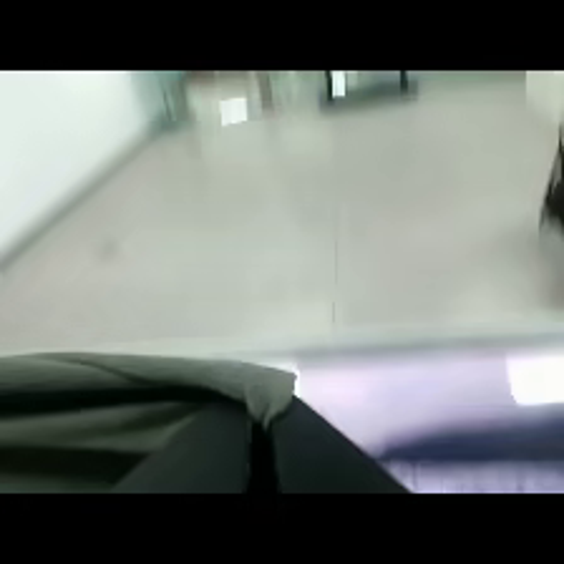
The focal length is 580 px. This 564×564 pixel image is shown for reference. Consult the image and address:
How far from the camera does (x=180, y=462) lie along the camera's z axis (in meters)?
0.11

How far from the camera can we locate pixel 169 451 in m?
0.11

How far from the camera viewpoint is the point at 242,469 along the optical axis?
10.7 centimetres

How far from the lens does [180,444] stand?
11.6cm

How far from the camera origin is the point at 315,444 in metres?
0.12

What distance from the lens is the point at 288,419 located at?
132mm

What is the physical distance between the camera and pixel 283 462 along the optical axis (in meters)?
0.11
